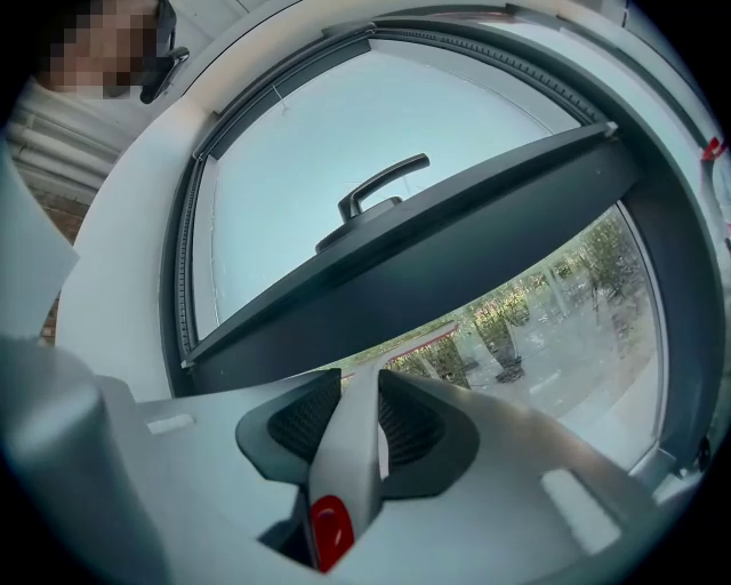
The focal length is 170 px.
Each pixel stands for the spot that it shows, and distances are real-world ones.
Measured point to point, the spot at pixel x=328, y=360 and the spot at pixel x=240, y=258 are 30.1 centimetres apart.
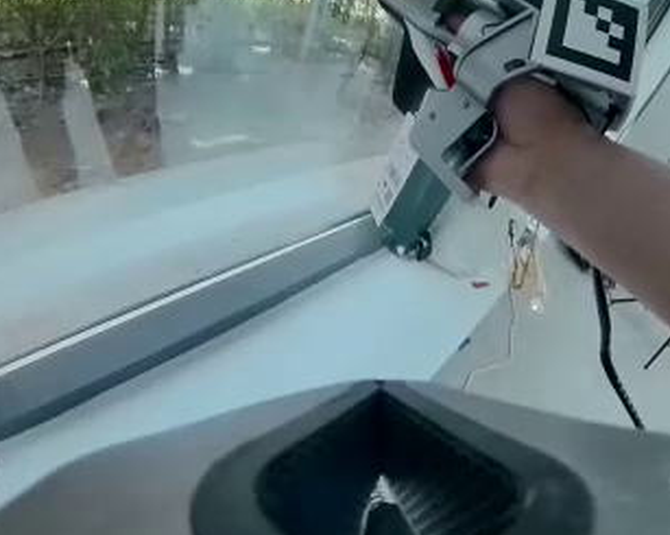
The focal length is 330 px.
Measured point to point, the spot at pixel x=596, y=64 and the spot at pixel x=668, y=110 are 284.3 centimetres apart.
